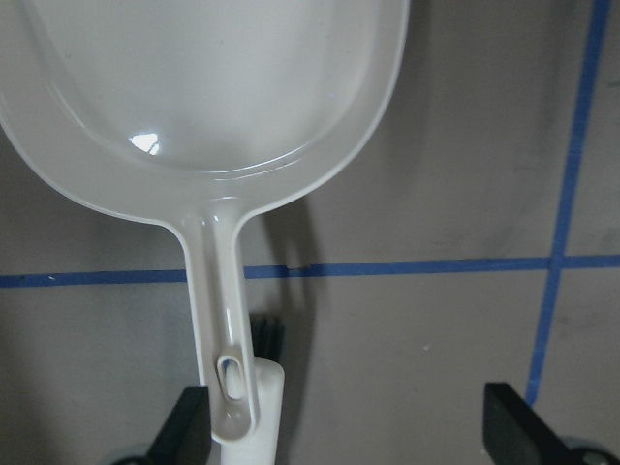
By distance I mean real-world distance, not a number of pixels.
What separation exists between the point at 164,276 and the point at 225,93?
0.136 m

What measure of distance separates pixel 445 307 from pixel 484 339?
4.2 cm

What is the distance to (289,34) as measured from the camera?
0.260m

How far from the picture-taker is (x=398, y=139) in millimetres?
285

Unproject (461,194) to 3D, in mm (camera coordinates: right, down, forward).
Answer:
(100, -26, 298)

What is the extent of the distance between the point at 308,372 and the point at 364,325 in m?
0.060

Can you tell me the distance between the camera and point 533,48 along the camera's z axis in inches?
10.43

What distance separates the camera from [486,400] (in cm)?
14.4

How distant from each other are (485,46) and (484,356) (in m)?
0.221

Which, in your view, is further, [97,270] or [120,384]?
[120,384]

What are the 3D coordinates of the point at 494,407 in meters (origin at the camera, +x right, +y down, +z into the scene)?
(0.056, 0.053, 0.138)

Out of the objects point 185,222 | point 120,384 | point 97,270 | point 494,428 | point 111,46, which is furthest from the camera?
point 120,384

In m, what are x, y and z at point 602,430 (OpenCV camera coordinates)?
(0.240, 0.162, 0.368)

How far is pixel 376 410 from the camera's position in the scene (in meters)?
0.363

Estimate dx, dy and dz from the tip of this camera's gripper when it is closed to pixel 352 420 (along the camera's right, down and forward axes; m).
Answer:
(0.021, 0.095, 0.206)

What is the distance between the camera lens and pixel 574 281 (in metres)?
0.319

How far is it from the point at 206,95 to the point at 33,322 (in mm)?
218

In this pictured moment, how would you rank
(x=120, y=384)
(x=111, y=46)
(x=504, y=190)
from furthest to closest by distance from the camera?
(x=120, y=384) > (x=504, y=190) > (x=111, y=46)

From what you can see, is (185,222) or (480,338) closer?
(185,222)

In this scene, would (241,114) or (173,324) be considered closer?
(241,114)

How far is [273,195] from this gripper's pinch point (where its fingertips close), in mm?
117

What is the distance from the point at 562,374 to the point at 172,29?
1.207 ft

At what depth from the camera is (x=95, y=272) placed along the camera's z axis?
12.63 inches

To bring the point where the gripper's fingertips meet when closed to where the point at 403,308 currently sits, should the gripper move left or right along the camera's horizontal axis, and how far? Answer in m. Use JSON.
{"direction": "right", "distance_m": 0.055}

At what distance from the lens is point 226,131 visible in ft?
0.921

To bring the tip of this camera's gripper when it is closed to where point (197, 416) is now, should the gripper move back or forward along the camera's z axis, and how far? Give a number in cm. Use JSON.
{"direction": "back", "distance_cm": 3.1}

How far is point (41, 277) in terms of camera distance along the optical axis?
12.71 inches
